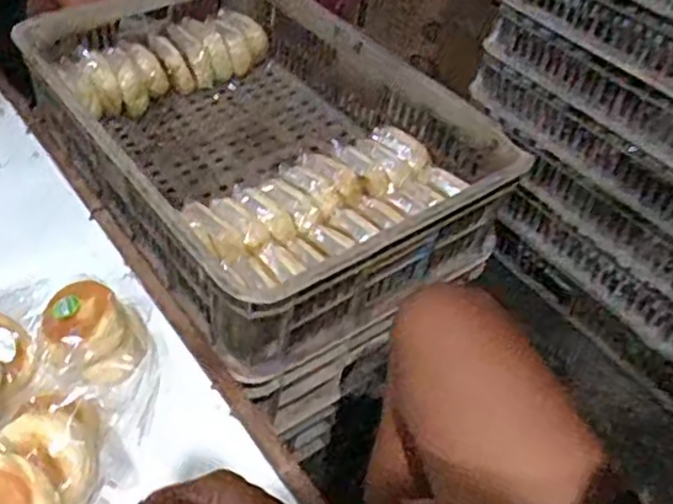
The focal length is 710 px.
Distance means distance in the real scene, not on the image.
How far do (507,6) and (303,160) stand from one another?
1.493 feet

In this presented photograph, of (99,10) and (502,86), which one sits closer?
(99,10)

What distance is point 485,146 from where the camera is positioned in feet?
2.974

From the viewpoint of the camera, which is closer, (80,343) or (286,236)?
(80,343)

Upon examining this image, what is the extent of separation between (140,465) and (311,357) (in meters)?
0.224

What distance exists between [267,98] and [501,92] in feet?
1.227

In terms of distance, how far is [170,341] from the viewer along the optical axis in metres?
0.760

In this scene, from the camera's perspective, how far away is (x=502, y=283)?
1.145 meters

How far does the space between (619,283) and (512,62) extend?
0.360 metres

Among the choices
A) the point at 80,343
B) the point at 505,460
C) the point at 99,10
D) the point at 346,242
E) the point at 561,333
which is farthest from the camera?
the point at 561,333

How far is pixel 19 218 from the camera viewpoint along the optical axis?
0.855 metres

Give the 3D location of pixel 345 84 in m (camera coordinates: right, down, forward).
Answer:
(0.011, -0.254, 1.080)

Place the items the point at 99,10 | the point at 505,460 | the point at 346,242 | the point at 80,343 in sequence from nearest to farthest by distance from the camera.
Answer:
the point at 505,460 → the point at 80,343 → the point at 346,242 → the point at 99,10

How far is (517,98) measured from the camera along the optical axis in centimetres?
115.6

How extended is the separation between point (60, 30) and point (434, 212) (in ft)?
2.020

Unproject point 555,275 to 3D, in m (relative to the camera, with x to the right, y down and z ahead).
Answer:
(0.328, 0.035, 1.149)

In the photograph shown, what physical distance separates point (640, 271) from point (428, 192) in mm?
397

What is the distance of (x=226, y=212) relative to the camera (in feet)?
2.635

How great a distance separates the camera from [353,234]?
81.0 cm

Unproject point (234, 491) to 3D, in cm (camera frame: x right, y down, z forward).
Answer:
(-5.8, 13.5, 40.4)

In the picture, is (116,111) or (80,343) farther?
(116,111)

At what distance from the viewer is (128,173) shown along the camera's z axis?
2.504 ft

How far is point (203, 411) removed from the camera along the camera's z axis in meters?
0.714
